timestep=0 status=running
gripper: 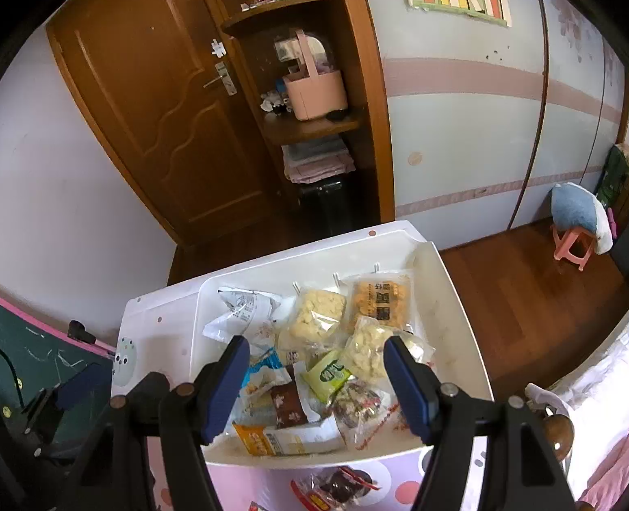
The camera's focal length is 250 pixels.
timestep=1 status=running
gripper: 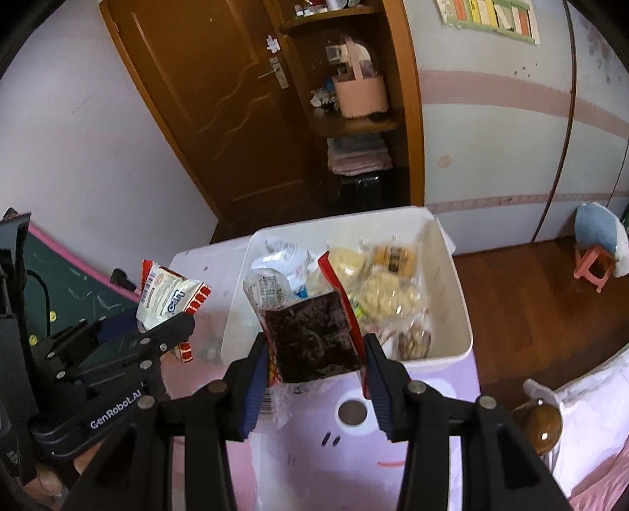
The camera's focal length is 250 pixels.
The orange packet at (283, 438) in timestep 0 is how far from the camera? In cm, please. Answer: It's 22.0 centimetres away.
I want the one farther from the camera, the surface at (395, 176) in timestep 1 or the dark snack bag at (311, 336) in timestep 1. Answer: I'd go with the surface at (395, 176) in timestep 1.
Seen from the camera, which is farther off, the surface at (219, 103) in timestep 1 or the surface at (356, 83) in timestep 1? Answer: The surface at (219, 103) in timestep 1 is further.
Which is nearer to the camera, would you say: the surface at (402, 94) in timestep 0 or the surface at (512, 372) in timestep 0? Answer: The surface at (402, 94) in timestep 0 is closer.
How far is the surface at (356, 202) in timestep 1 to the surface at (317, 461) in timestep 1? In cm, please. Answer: The distance is about 110.2 centimetres.
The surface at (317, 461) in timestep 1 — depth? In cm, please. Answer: Somewhere near 24.8 centimetres.
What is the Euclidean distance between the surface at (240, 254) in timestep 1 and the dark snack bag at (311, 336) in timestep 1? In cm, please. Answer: My estimate is 47.8 centimetres.
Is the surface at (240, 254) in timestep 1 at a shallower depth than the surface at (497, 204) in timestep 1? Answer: Yep.
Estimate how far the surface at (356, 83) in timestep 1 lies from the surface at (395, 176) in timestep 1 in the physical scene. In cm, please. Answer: About 44.9 centimetres, straight-line.
